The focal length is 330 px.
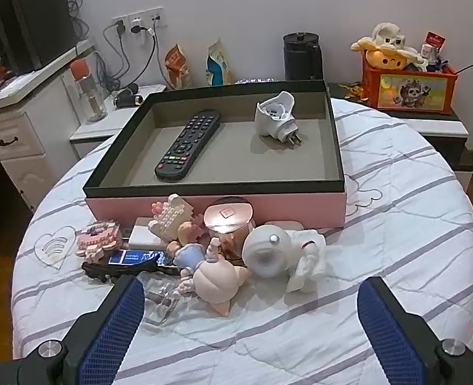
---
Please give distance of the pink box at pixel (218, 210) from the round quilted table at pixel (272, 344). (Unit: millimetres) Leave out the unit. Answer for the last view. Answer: 128
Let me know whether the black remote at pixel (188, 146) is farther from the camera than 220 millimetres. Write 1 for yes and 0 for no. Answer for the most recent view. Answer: 1
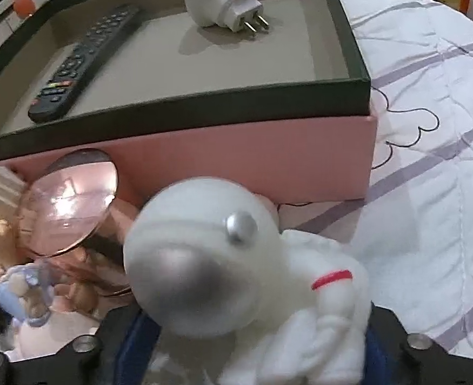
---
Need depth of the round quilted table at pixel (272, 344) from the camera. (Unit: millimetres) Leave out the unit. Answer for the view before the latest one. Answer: 243
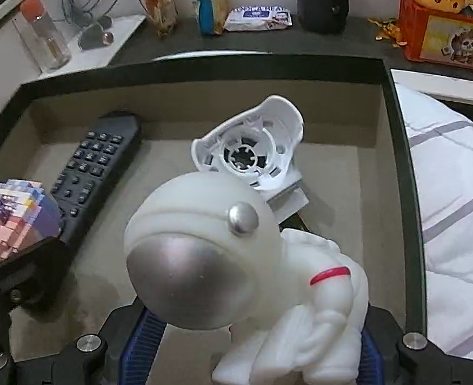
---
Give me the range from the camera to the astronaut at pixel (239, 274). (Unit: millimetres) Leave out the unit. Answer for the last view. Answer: 78
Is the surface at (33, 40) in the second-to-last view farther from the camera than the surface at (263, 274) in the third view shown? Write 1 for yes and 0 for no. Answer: 1
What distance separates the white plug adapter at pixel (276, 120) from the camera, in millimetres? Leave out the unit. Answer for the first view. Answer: 420
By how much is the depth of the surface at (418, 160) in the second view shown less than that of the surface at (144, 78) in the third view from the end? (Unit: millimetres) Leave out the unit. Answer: 1256
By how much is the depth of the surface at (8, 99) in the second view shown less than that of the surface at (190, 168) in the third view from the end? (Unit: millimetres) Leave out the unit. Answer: 188
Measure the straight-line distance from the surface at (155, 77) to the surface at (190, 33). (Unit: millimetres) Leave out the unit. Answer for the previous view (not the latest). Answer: 60
